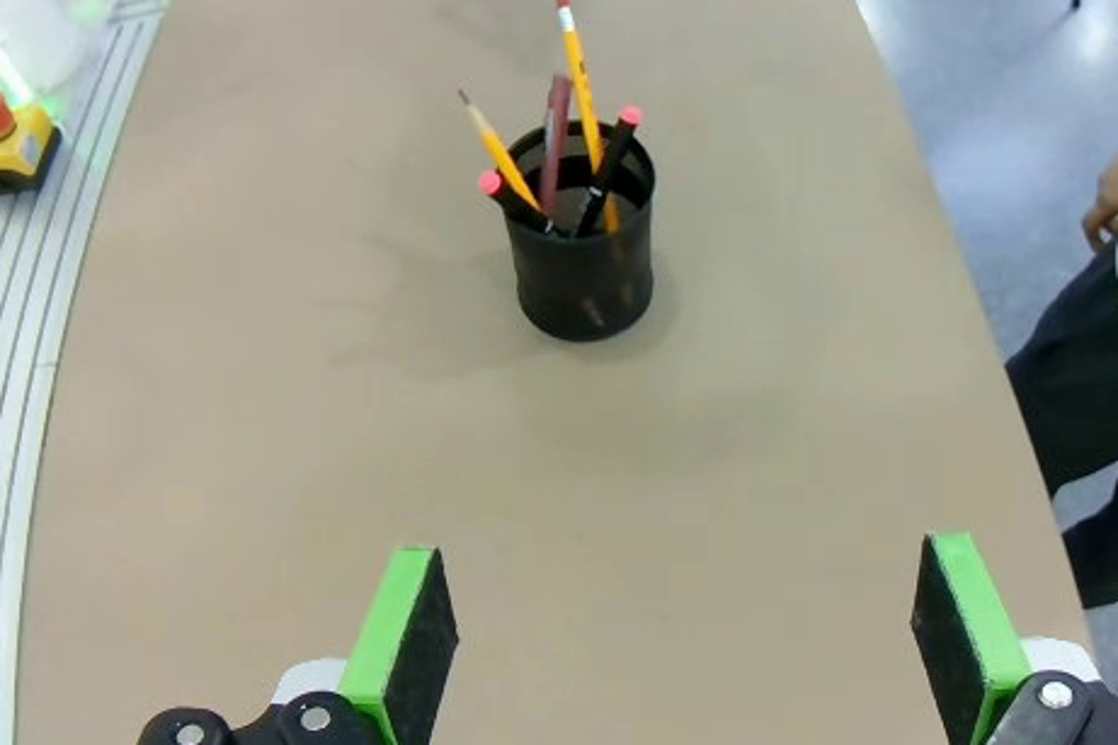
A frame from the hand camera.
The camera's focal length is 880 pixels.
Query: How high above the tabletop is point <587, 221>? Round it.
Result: 0.07 metres
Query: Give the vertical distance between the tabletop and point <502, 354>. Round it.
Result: 0.00 metres
